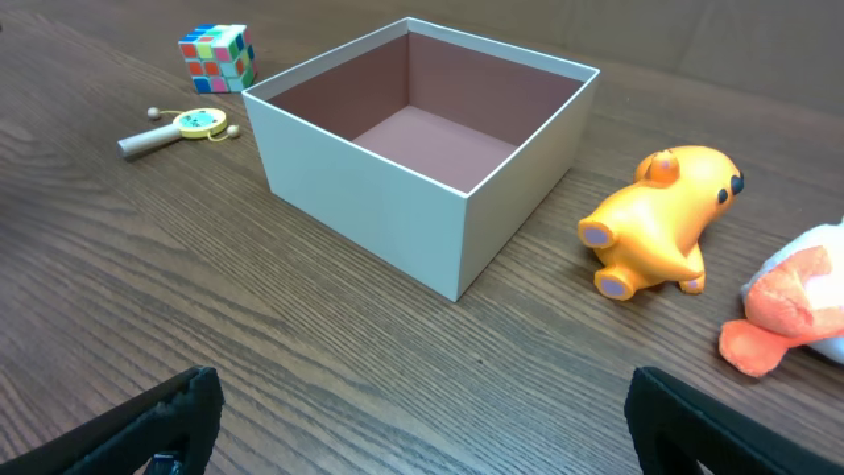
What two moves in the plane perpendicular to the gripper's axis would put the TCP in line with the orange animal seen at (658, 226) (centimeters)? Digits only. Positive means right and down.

[14.2, 2.9]

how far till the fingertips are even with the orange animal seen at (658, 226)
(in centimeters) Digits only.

16.2

